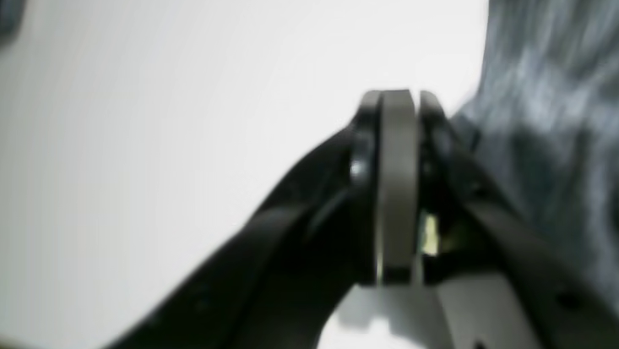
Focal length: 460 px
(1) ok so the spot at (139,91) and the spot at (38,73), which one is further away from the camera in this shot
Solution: The spot at (38,73).
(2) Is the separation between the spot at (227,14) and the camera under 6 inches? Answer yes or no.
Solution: No.
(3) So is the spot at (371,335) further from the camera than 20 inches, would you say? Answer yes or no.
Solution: No.
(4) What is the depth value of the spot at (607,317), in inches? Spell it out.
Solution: Two inches.
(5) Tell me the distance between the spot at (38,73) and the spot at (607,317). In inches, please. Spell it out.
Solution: Nineteen inches.
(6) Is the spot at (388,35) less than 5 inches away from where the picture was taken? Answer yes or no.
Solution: No.
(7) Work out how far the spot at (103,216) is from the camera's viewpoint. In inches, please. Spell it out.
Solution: Thirteen inches.
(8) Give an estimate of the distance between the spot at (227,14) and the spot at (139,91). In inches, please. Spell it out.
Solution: Three inches.
